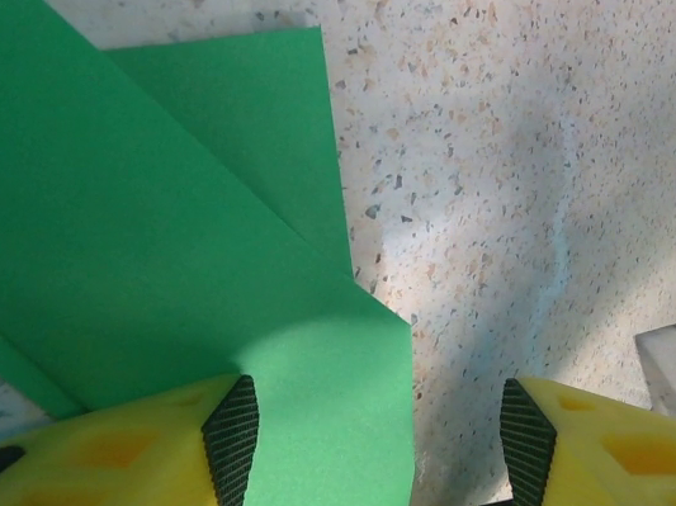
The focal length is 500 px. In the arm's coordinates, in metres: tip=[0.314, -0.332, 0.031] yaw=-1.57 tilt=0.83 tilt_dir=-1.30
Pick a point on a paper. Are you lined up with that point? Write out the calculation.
Paper: at (124, 261)
Spot straight below the gripper: (324, 366)
Gap right in the image: about -0.036 m
Gap up in the image: about 0.032 m
Image right, in the arm's axes = (cos(yaw), sin(yaw)) = (cos(-1.57), sin(-1.57)) = (0.001, -1.000)
Image up, in the arm's axes = (-sin(yaw), cos(yaw)) = (1.000, 0.001)
Move = gap right * image right + gap up * image up = -0.036 * (0.001, -1.000) + 0.032 * (1.000, 0.001) = (0.032, 0.036) m
Target = tip + move = (0.314, -0.332) + (0.032, 0.036) = (0.346, -0.296) m
Length of the move = sqrt(0.032^2 + 0.036^2) = 0.048 m
Lined up (within 0.02 m)? 0.048 >= 0.02, so no
